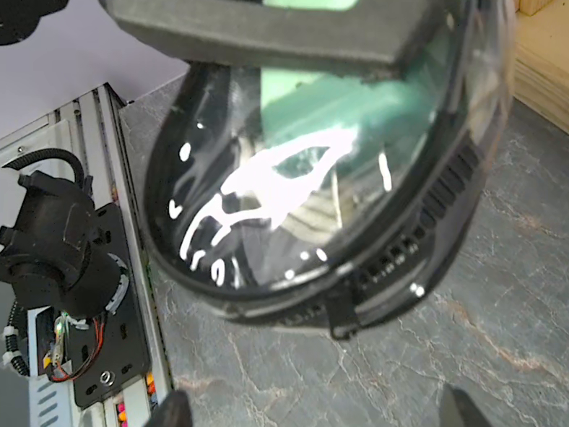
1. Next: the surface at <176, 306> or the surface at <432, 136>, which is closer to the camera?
Going with the surface at <432, 136>.
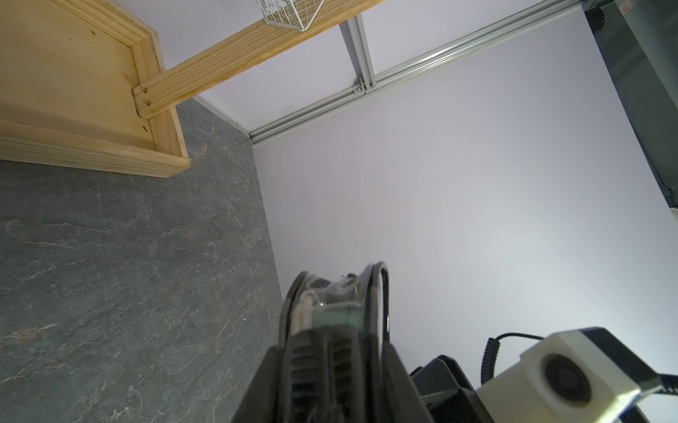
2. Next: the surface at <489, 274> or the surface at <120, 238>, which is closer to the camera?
Going with the surface at <120, 238>.
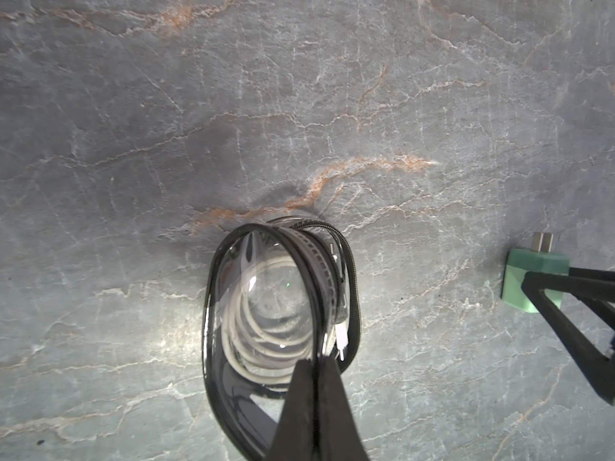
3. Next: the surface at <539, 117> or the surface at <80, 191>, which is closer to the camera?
Going with the surface at <80, 191>.
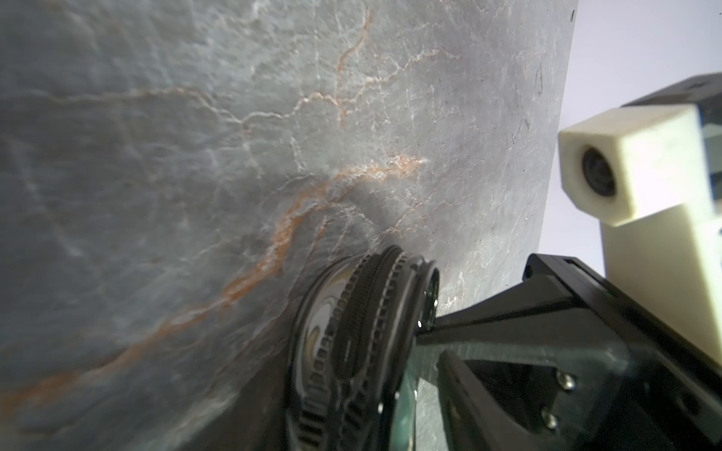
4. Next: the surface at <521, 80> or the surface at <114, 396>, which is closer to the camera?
Going with the surface at <114, 396>.
